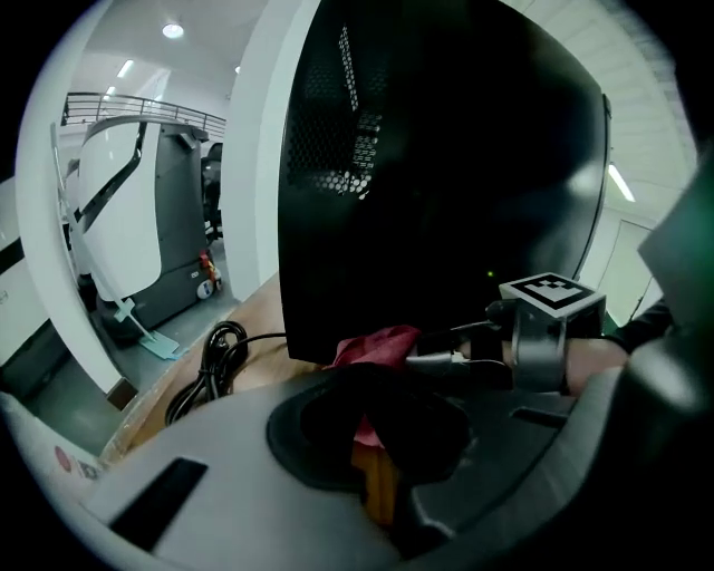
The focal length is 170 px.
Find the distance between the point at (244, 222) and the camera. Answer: ~784 millimetres
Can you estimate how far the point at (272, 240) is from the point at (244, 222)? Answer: ~203 millimetres
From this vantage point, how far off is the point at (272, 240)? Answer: ~955 millimetres
